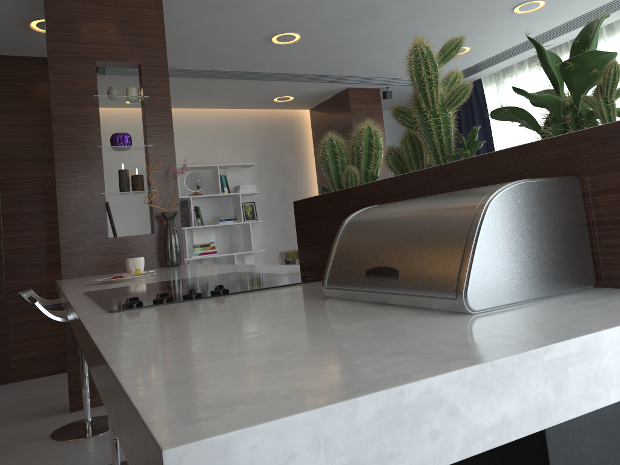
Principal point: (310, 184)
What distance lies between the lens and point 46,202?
14.0ft

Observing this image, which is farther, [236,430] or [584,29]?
[584,29]

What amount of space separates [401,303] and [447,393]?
33 centimetres

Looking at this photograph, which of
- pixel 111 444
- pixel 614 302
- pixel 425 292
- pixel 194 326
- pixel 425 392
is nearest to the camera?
pixel 425 392

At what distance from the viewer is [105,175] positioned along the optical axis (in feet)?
20.1

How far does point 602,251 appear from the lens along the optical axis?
26.6 inches

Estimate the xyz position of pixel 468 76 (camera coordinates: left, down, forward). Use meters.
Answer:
(-1.91, -1.30, 6.43)

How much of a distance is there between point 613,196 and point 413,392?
44cm

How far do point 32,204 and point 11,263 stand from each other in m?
0.47

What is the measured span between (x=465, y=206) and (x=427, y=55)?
0.44m

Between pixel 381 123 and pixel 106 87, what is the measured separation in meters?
3.13

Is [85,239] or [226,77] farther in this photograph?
[226,77]

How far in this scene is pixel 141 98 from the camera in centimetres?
350

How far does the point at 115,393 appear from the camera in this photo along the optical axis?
1.57 ft

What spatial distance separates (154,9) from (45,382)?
280cm

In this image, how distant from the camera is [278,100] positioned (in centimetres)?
659

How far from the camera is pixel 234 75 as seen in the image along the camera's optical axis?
5.42 m

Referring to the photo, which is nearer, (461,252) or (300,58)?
(461,252)

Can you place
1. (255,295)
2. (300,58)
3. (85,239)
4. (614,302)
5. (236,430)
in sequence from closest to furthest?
(236,430) → (614,302) → (255,295) → (85,239) → (300,58)

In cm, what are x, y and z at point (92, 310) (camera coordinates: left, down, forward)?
(45, 26, 110)

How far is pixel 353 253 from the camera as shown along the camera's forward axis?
0.83m

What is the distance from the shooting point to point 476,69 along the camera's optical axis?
20.2 ft

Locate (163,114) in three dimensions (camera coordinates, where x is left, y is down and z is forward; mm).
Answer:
(969, -466, 3531)
